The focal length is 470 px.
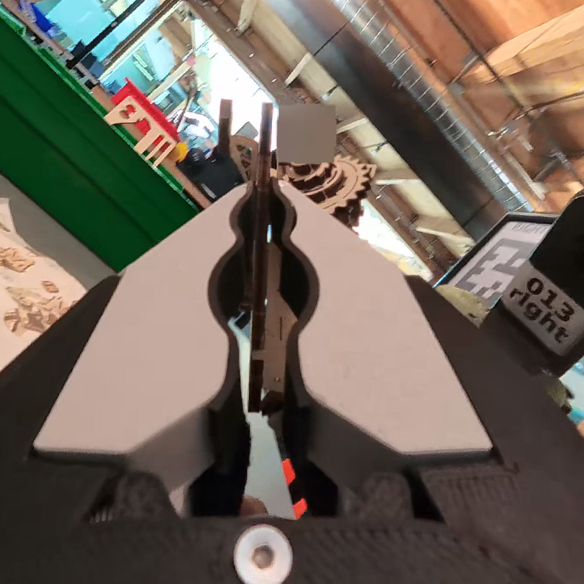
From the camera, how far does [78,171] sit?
0.41 m

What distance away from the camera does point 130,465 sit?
0.213ft

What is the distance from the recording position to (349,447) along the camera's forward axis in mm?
71

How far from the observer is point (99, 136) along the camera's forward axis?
39.9 cm

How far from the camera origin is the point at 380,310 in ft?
0.29

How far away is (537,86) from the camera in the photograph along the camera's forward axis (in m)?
3.80

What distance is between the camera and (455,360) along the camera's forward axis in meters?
0.08

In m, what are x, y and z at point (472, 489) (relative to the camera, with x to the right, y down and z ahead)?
(0.023, 0.024, 0.064)

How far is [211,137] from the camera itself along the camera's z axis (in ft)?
12.43

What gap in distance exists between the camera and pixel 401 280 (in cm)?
9.5

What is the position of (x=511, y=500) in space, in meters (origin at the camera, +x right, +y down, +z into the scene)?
(0.027, 0.025, 0.063)
